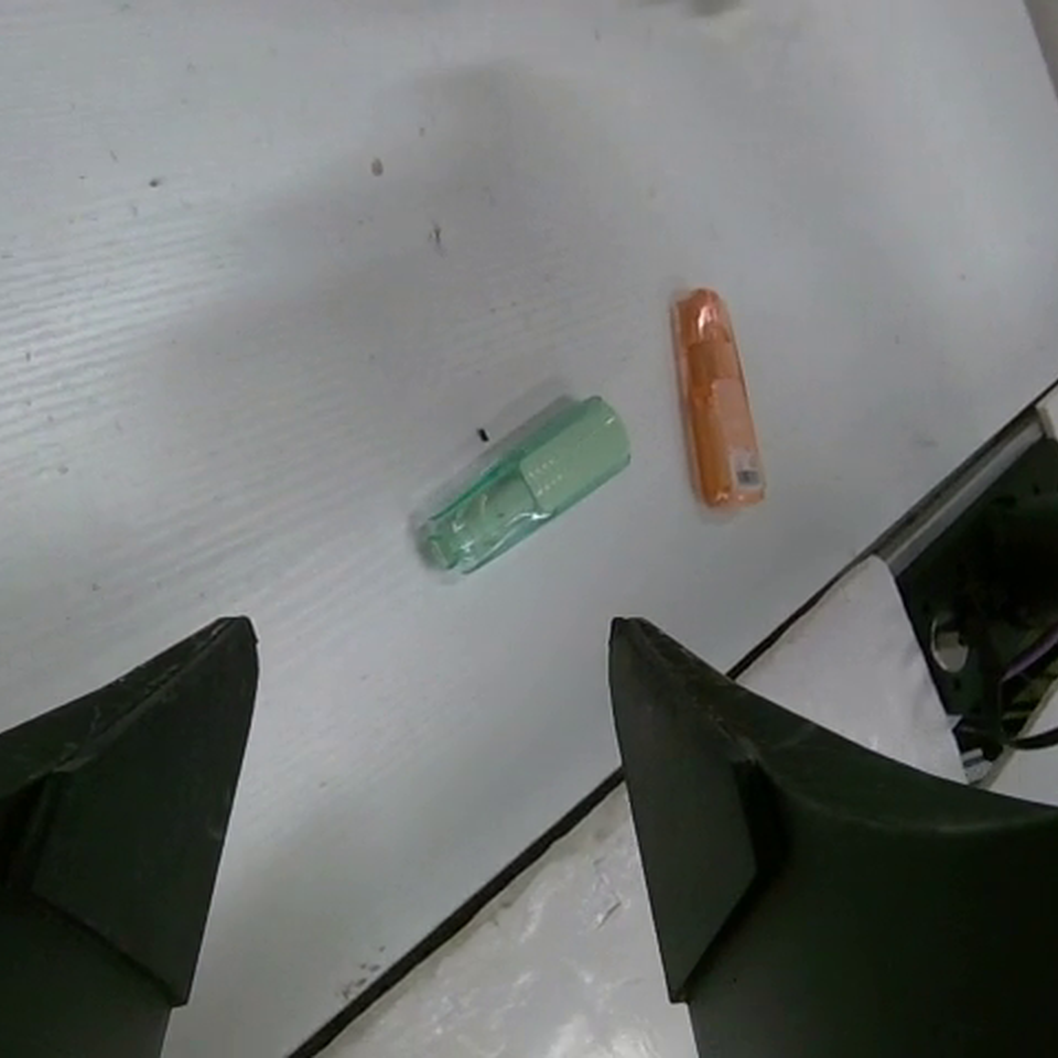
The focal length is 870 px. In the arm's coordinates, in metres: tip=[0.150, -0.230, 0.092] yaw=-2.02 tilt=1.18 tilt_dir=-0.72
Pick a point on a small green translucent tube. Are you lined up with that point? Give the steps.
Small green translucent tube: at (574, 452)
Spot straight below the gripper: (251, 665)
Offset right in the image ≈ 0.099 m
Offset up in the image ≈ 0.070 m
Image right, in the arm's axes = (cos(yaw), sin(yaw)) = (cos(-2.02), sin(-2.02)) = (-0.434, -0.901)
Image up, in the arm's axes = (-sin(yaw), cos(yaw)) = (0.901, -0.434)
Move = offset right × image right + offset up × image up = 0.099 × (-0.434, -0.901) + 0.070 × (0.901, -0.434) = (0.020, -0.120) m
Goal = tip + move = (0.150, -0.230) + (0.020, -0.120) = (0.170, -0.350) m
Length of the move = √(0.020² + (-0.120)²) = 0.122 m
Lined up (within 0.02 m)? 0.122 ≥ 0.02, so no
